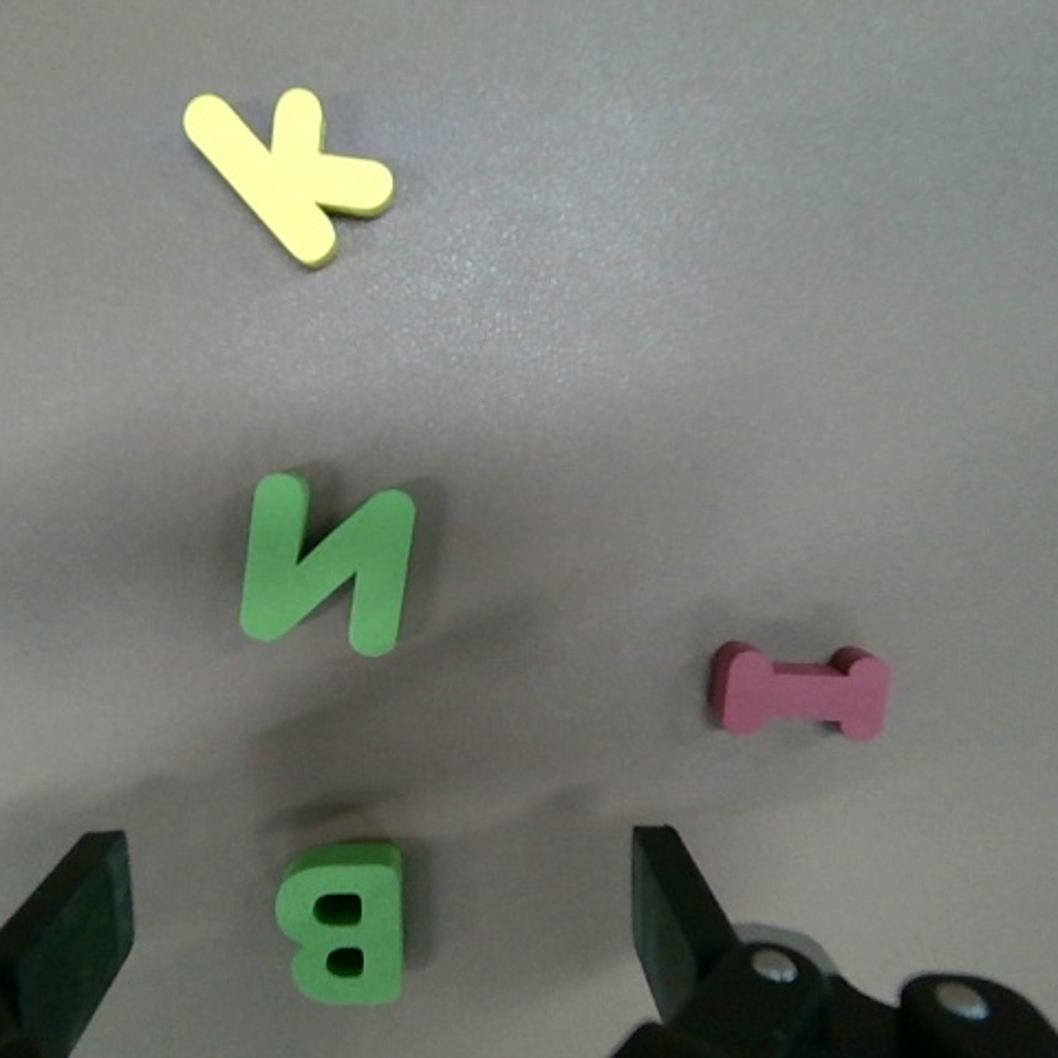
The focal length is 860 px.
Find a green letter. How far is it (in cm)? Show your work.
Position in the image: (369, 549)
Edges: (248, 553), (407, 576)
Apparent size = √((407 − 248)² + (576 − 553)²) = 161 px
Actual size ≈ 3.0 cm
Depth = focal length × actual size ÷ apparent size = 860 × 3.0 ÷ 161 = 16.0 cm
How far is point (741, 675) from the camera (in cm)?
16.3
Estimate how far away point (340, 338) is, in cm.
15.8
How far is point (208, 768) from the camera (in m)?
0.171
